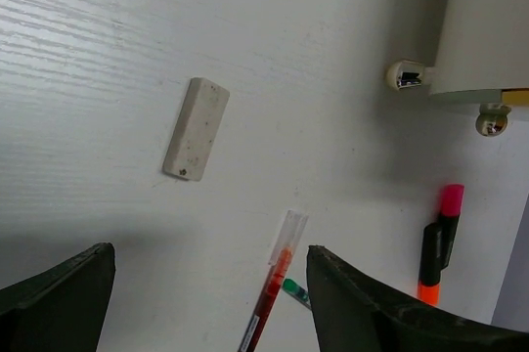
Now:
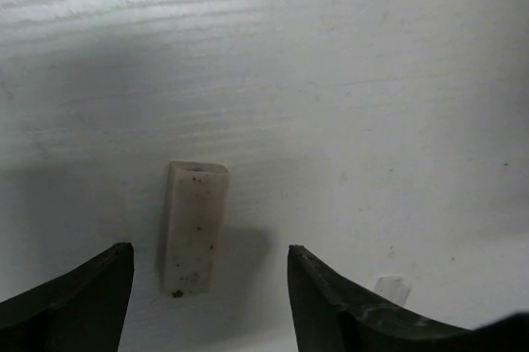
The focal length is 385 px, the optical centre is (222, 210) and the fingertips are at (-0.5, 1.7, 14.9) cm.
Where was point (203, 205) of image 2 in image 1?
[213, 107]
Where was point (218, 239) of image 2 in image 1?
[215, 135]
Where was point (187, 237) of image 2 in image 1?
[198, 127]
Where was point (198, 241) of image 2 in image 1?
[204, 132]
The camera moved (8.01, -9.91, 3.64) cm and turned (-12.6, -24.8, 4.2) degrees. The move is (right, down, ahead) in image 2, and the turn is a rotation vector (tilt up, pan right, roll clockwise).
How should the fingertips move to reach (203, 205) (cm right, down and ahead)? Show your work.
Same point in image 1: (213, 107)
Lens distortion: small
Without the rotation = (213, 107) rotated by (12.6, 24.8, -4.2) degrees = (384, -13)
Disparity in y = -13 − 205 = -218 px
Pixels from centre = -13 − 210 = -223 px
Depth = (focal length × move down − pixels from centre × move ahead) ÷ disparity = (385 × (-9.91) − (-223) × 3.64) ÷ (-218) = (-3815.35 − (-811.72)) ÷ (-218) = -3003.63 ÷ (-218) = 13.8 cm
Right of the camera = (x − centre x) × depth ÷ focal length = (203 − 222) × 13.8 ÷ 385 = -0.7 cm
Down from the camera = (y − centre y) × depth ÷ focal length = (205 − 210) × 13.8 ÷ 385 = -0.2 cm
Offset = (right, down, depth) − fingertips = (-0.7, -0.2, 13.8) − (-0.5, 1.7, 14.9) = (-0.2, -1.9, -1.1) cm
Between the fingers? no
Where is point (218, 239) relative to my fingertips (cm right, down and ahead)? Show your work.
Same point in image 1: (215, 135)
Lens distortion: small
Without the rotation = (215, 135) rotated by (12.6, 24.8, -4.2) degrees = (388, 22)
Disparity in y = 22 − 239 = -217 px
Pixels from centre = 22 − 210 = -188 px
Depth = (focal length × move down − pixels from centre × move ahead) ÷ disparity = (385 × (-9.91) − (-188) × 3.64) ÷ (-217) = (-3815.35 − (-684.32)) ÷ (-217) = -3131.03 ÷ (-217) = 14.4 cm
Right of the camera = (x − centre x) × depth ÷ focal length = (218 − 222) × 14.4 ÷ 385 = -0.1 cm
Down from the camera = (y − centre y) × depth ÷ focal length = (239 − 210) × 14.4 ÷ 385 = 1.1 cm
Offset = (right, down, depth) − fingertips = (-0.1, 1.1, 14.4) − (-0.5, 1.7, 14.9) = (0.4, -0.6, -0.5) cm
Between the fingers? yes
